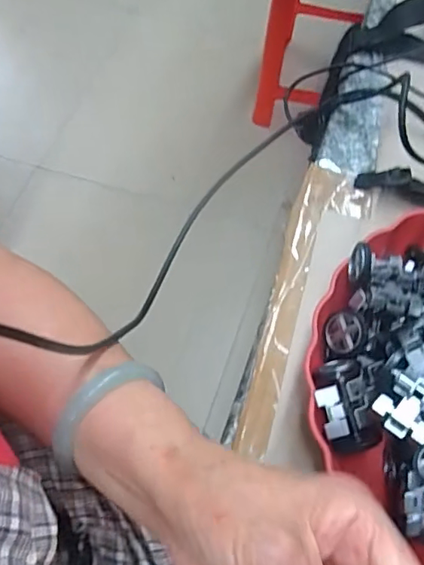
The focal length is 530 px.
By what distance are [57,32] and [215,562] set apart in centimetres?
173.5

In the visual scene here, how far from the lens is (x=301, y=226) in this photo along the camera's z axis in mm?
394

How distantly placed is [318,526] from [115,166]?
126.6cm

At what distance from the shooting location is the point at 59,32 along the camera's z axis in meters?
1.651

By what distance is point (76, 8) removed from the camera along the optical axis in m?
1.704

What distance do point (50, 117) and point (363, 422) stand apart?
1.400 metres

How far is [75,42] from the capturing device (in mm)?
1632

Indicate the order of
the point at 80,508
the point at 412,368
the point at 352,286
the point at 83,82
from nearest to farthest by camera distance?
1. the point at 412,368
2. the point at 352,286
3. the point at 80,508
4. the point at 83,82

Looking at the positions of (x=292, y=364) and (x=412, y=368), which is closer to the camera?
(x=412, y=368)

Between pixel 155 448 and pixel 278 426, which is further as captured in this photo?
pixel 278 426

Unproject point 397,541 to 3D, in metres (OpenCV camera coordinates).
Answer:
(0.074, 0.103, 0.200)

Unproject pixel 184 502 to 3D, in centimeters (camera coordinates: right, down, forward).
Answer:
(-1.0, 9.2, 22.2)

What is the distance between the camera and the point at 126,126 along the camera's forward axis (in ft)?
4.837

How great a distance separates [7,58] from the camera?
1.593 metres

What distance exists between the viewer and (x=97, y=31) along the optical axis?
5.478 ft

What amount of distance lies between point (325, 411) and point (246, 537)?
0.330 feet

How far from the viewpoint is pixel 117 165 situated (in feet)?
4.532

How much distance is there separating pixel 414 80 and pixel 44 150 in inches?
44.10

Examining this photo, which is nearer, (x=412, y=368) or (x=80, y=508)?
(x=412, y=368)

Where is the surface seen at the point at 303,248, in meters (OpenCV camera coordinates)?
(0.069, -0.025, 0.386)

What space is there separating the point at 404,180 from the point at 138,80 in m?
1.337

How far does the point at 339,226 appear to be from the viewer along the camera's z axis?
395 mm

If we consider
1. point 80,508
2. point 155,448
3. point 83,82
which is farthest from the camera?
point 83,82
